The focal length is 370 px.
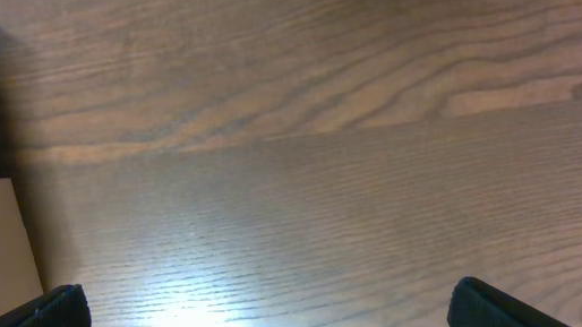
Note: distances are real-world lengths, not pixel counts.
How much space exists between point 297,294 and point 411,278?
96mm

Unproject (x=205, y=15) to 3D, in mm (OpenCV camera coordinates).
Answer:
(-72, -124, 308)

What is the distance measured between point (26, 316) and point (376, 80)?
11.24 inches

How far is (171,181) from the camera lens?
30.9cm

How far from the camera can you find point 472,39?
12.07 inches

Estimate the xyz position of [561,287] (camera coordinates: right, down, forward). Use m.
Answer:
(0.219, 0.102, 0.308)

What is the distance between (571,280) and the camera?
12.11 inches

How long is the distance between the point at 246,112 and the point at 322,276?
0.499ft

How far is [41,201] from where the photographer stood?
1.018 ft

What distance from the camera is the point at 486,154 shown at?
1.008 ft

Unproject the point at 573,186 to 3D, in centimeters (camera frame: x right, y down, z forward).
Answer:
(22.6, 1.9, 30.7)

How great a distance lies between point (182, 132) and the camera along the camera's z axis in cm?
30.9

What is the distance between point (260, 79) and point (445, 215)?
0.619 feet

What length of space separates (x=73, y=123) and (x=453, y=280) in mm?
350

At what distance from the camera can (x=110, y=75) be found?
30.9 cm

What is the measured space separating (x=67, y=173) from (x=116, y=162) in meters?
0.046

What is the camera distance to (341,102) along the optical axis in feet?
1.009

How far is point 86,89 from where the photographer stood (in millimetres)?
309
